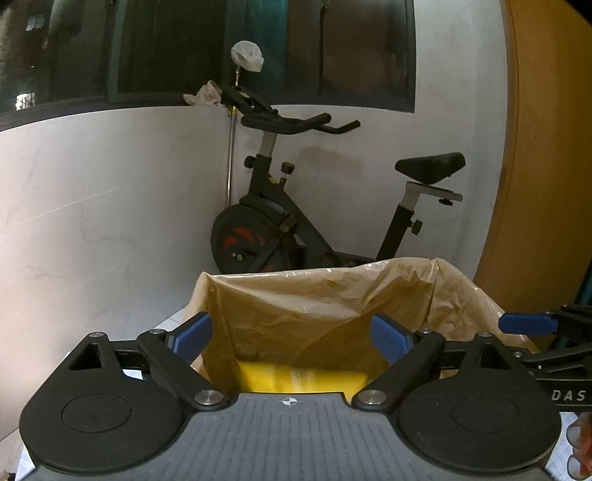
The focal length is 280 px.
The distance between the lens and the surface at [333, 132] is 108.1 centimetres.
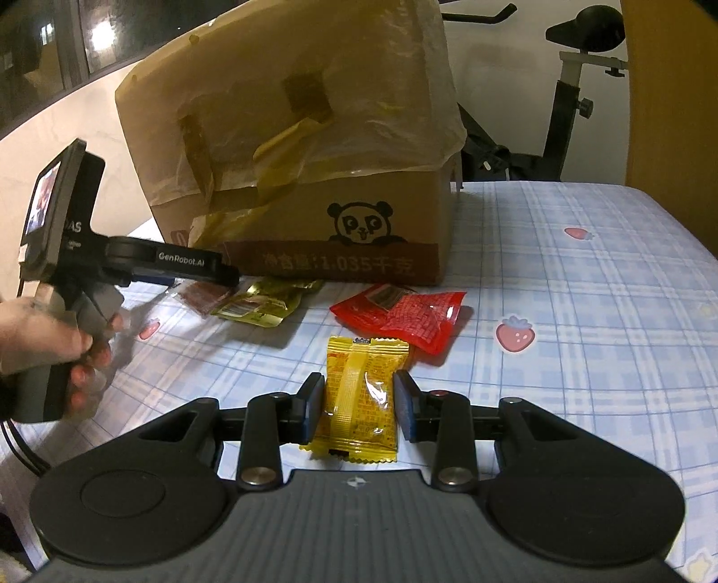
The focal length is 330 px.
The distance between the lens and the surface at [293, 273] is 27.0 centimetres.
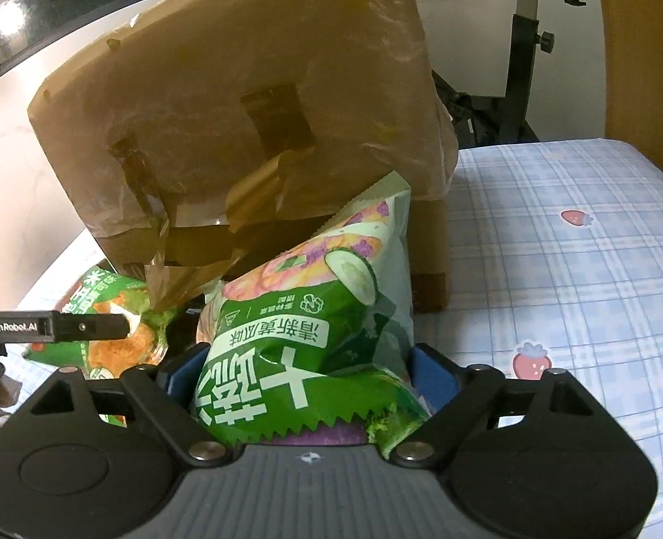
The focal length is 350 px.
The distance between the lens and the surface at [192, 255] is 21.5 centimetres.
